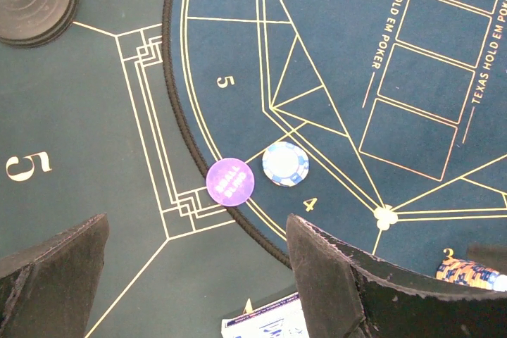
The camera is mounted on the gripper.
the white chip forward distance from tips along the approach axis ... 118 millimetres
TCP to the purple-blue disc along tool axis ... 109 millimetres
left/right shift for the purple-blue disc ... 25 millimetres to the right
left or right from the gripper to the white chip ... right
